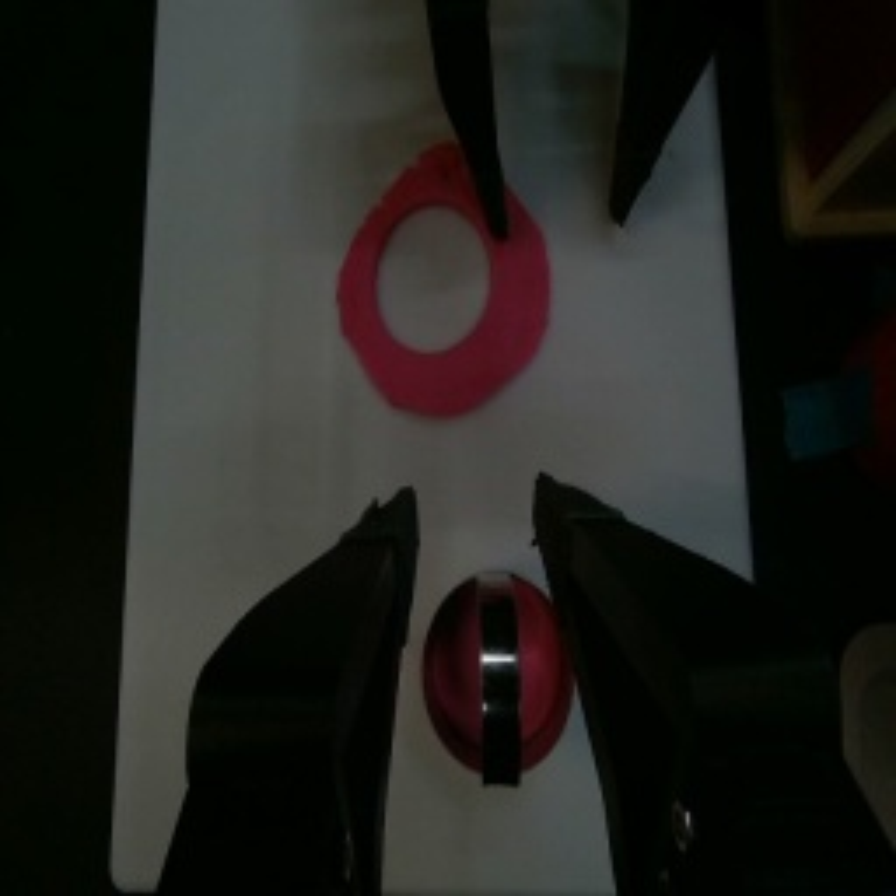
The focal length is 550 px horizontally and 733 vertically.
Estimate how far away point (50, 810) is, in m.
0.214
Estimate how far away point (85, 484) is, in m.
0.231
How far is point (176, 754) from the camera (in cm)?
21.4
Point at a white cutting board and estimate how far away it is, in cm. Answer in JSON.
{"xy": [260, 439], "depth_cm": 22.9}
